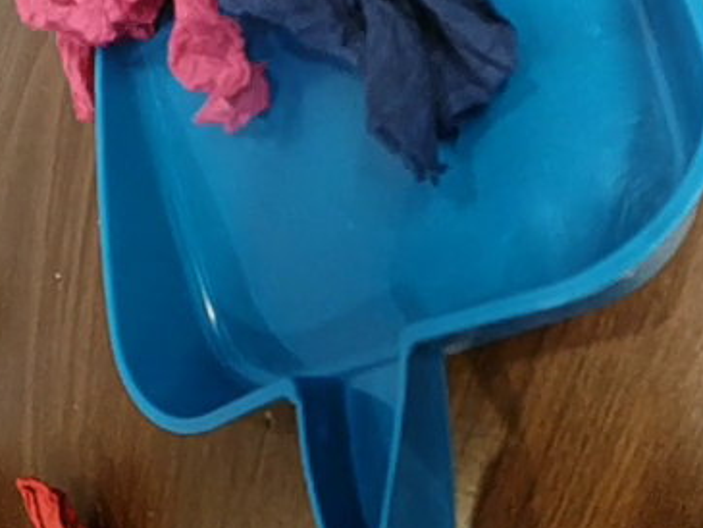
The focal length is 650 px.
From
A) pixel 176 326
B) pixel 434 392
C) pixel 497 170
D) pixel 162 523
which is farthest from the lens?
pixel 162 523

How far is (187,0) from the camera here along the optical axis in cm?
12.1

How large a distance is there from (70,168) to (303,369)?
94mm

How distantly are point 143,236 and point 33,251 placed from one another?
0.07 metres

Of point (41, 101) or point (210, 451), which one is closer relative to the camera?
point (210, 451)

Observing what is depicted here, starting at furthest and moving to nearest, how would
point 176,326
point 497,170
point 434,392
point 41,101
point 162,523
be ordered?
point 41,101 > point 162,523 > point 176,326 > point 497,170 > point 434,392

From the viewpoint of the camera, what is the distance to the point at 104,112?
135 millimetres

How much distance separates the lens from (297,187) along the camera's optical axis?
126 mm

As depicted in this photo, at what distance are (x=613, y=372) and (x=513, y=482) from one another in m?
0.03

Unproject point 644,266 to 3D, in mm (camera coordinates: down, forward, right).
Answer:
(0, 69, 33)

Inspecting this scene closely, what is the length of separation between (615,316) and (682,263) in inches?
0.58

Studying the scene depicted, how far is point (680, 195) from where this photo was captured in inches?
2.53

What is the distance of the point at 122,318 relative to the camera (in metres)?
0.12

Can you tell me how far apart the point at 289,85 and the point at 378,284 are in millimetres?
44

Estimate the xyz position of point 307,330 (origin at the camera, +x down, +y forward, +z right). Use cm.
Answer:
(1.3, 12.3, -0.8)

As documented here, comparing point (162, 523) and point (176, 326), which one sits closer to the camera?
point (176, 326)

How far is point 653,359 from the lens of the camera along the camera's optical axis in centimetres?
9.9

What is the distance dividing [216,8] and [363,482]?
0.09m

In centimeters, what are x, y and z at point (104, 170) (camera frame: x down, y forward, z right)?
(-2.0, 13.1, -5.3)

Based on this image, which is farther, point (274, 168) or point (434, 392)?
point (274, 168)

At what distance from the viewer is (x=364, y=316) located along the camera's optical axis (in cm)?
11.6

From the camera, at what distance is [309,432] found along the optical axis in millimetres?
89

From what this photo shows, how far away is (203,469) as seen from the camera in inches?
5.63
